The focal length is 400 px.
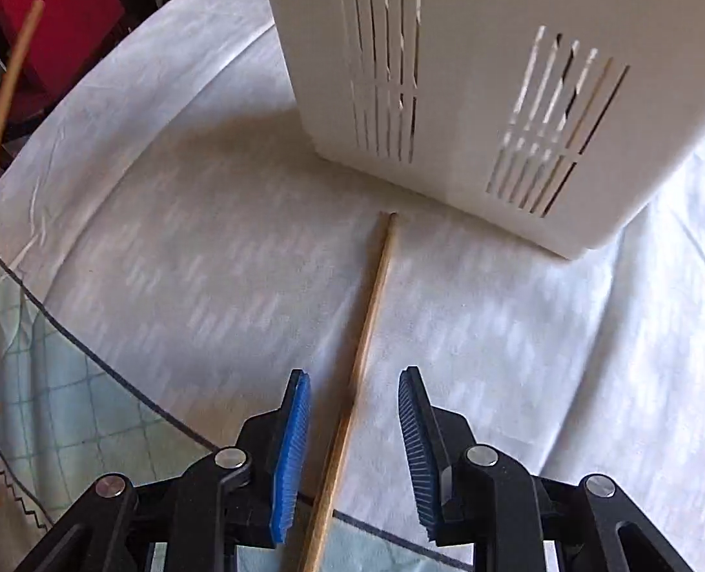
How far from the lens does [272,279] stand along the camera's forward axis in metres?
0.15

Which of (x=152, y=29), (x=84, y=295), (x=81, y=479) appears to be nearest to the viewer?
(x=81, y=479)

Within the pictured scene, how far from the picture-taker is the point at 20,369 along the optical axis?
0.15 metres

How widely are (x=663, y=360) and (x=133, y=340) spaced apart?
225 millimetres

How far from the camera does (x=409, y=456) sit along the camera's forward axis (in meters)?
0.10

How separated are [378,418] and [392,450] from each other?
1.2 cm

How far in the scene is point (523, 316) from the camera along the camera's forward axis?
141 millimetres

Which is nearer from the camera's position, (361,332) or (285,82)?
(361,332)

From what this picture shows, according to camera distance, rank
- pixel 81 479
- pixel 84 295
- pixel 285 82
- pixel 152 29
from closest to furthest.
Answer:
pixel 81 479 < pixel 84 295 < pixel 285 82 < pixel 152 29

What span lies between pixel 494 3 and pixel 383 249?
0.10 meters

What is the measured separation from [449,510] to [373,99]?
120 millimetres

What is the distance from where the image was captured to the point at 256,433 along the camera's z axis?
9.0cm

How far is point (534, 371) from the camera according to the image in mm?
133

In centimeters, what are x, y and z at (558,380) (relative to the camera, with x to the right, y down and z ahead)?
(7.7, 3.5, 13.1)

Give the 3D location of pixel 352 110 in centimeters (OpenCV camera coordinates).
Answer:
(0.0, -6.3, 13.3)

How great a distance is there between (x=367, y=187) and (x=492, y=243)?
0.06 metres

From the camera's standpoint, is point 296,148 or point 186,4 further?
point 186,4

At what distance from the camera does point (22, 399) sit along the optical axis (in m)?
0.14

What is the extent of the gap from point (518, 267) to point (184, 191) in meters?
0.15

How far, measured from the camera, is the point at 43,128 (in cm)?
21.7

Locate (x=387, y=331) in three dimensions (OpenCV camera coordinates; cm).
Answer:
(1.3, 1.6, 14.4)

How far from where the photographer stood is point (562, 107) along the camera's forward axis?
3.39 inches

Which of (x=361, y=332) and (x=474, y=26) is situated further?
(x=361, y=332)
